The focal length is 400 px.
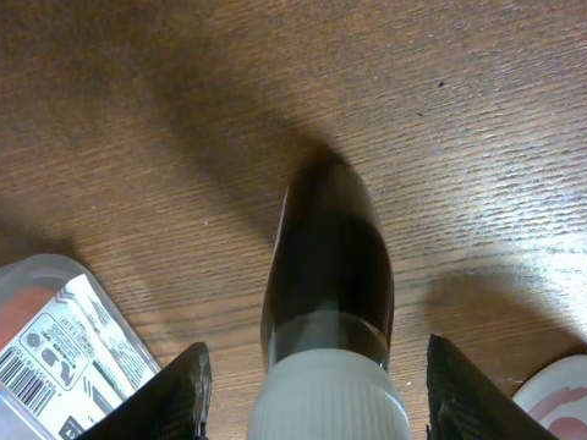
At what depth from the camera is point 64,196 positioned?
16.7 centimetres

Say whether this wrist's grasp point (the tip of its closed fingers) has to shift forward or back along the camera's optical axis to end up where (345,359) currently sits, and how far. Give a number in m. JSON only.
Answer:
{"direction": "back", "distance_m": 0.024}

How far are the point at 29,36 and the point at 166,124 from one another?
2.16 inches

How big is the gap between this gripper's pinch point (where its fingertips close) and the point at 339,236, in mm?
32

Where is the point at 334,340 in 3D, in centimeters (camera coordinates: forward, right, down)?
(7.4, 0.8, 2.3)

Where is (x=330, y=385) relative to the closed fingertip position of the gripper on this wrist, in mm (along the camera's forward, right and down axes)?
(-30, 4, -7)

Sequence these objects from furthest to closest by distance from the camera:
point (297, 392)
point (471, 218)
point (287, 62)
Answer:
point (471, 218), point (287, 62), point (297, 392)

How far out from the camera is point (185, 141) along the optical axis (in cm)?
15.4

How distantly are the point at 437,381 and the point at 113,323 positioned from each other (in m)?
0.14

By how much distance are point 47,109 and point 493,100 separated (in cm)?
16.7

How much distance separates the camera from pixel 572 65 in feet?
0.44

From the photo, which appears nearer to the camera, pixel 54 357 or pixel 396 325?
pixel 54 357

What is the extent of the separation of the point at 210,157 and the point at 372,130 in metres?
0.06

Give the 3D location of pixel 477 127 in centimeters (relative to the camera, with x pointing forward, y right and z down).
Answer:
(14.6, 6.9, -3.4)

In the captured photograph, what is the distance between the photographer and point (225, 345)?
7.72 inches

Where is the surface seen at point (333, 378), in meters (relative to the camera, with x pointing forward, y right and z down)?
(0.067, 0.007, 0.027)

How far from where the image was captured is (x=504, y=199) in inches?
6.17

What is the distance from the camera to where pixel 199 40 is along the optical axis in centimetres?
13.9

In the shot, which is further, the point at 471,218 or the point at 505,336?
the point at 505,336

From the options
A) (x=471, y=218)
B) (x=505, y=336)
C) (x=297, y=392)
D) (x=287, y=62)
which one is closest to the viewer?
(x=297, y=392)

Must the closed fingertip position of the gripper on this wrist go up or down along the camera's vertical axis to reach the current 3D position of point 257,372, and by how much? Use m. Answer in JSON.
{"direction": "down", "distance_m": 0.043}

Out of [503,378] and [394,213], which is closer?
[394,213]

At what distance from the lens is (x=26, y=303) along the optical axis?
0.15 meters

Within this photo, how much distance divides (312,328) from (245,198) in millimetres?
94

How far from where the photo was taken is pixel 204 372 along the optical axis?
9.2 cm

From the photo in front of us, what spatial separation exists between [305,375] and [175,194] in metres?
0.12

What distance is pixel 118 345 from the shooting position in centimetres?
17.2
